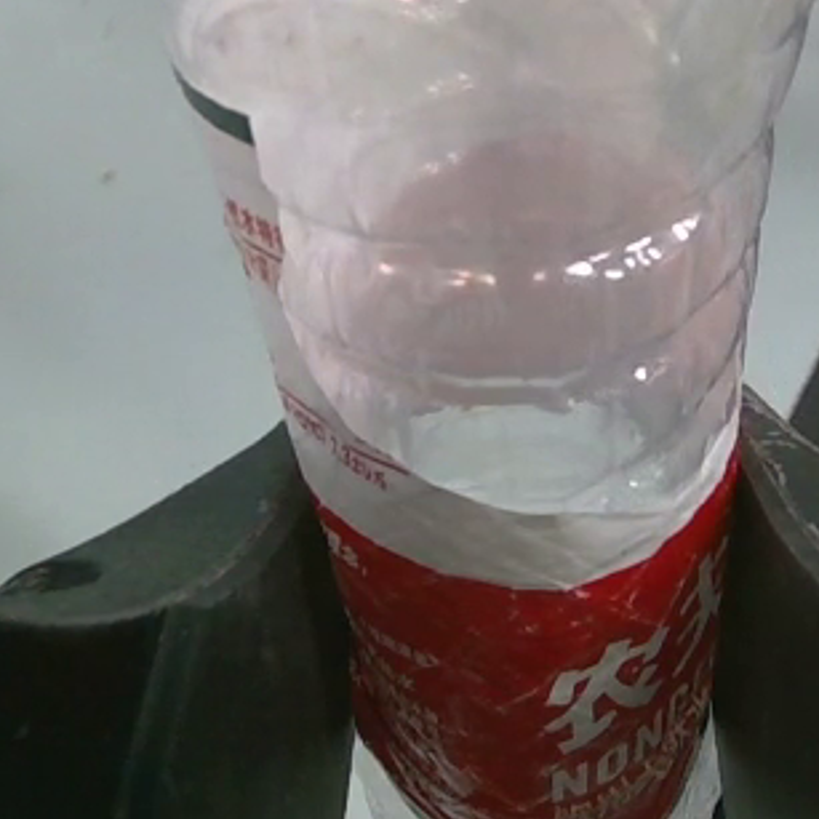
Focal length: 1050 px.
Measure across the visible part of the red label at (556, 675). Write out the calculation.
True span ≈ 3.7 cm
Edge pixels: (356, 697), (712, 659)
Apparent span = √((712 - 356)² + (697 - 659)²) = 358 px
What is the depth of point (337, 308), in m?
0.07
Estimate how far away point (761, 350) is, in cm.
38.6
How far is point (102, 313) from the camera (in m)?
0.34
